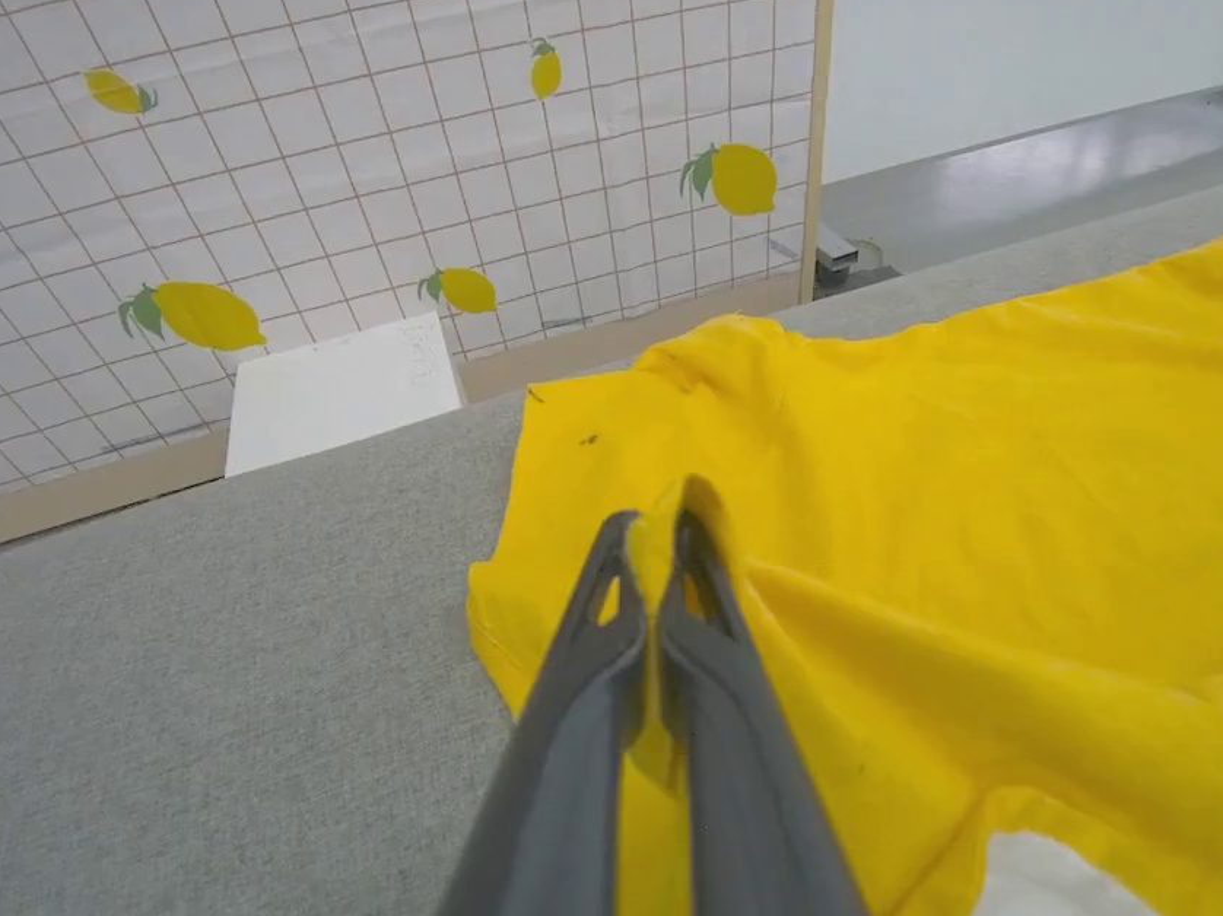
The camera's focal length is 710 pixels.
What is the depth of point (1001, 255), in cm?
38.2
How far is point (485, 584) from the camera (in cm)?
22.6
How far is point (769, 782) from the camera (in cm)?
6.3
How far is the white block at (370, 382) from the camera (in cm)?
70.7
